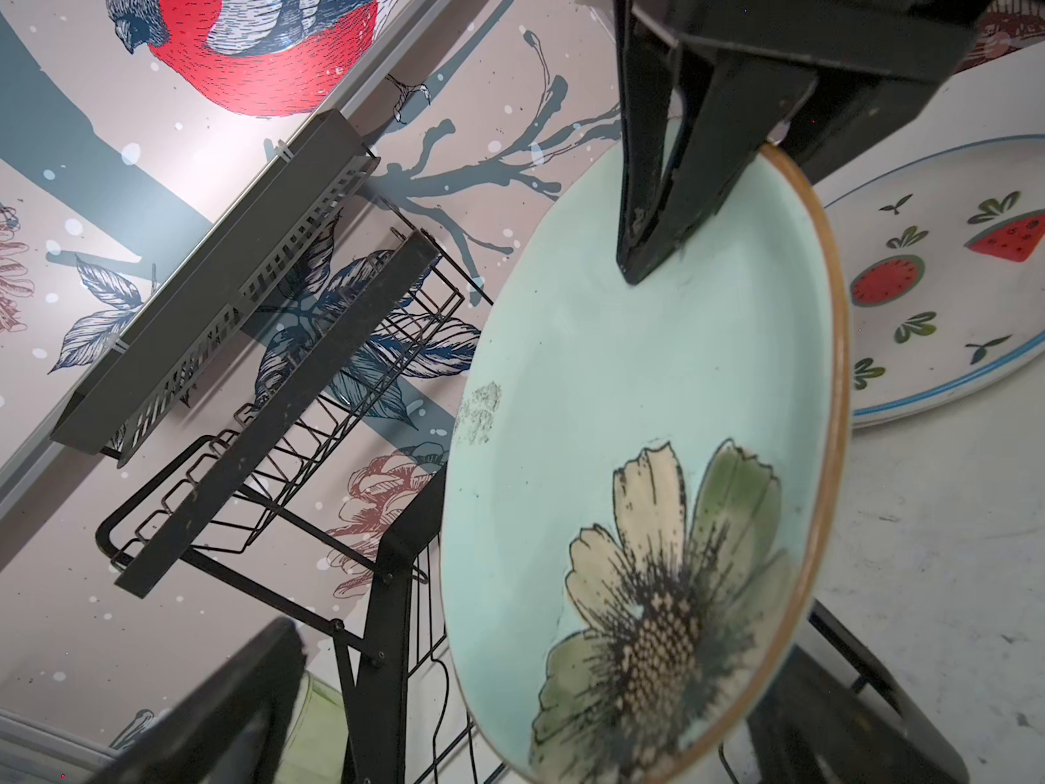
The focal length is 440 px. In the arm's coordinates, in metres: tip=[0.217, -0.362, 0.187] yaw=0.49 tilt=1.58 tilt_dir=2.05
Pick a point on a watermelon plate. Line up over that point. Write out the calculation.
Watermelon plate: at (976, 272)
Spot straight below the gripper: (612, 712)
Offset right in the image ~ 0.206 m
Offset up in the image ~ 0.172 m
Image right, in the arm's axes = (cos(yaw), sin(yaw)) = (cos(0.49), sin(0.49)) = (0.882, 0.471)
Image up, in the arm's axes = (-sin(yaw), cos(yaw)) = (-0.471, 0.882)
Move = offset right * image right + offset up * image up = 0.206 * (0.882, 0.471) + 0.172 * (-0.471, 0.882) = (0.101, 0.249) m
Target = tip + move = (0.217, -0.362) + (0.101, 0.249) = (0.318, -0.113) m
Distance to move = sqrt(0.101**2 + 0.249**2) = 0.269 m
Lined up to begin with (within 0.02 m)? 0.269 >= 0.02, so no
